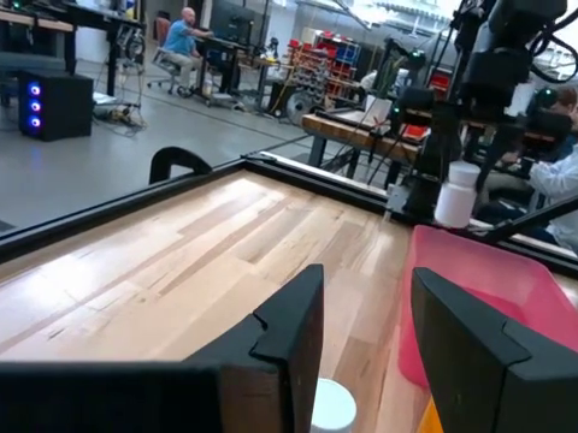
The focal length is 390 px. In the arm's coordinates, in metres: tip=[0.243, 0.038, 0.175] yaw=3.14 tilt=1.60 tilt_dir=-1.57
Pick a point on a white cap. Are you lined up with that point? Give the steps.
White cap: pixel (328, 404)
Going straight down, the gripper lands: below the image
Error right in the image ≈ 0.014 m
Error up in the image ≈ 0.076 m
Image right, in the arm's axes = (cos(yaw), sin(yaw)) = (cos(3.14), sin(3.14)) = (-1.000, 0.002)
Image up, in the arm's axes = (-sin(yaw), cos(yaw)) = (-0.002, -1.000)
Move = error right · image right + error up · image up = 0.014 · (-1.000, 0.002) + 0.076 · (-0.002, -1.000) = (-0.014, -0.076) m
Goal = tip + move = (0.243, 0.038) + (-0.014, -0.076) = (0.229, -0.038) m
Distance to move = √((-0.014)² + (-0.076)²) = 0.077 m
Lined up (within 0.02 m)? 0.077 ≥ 0.02, so no
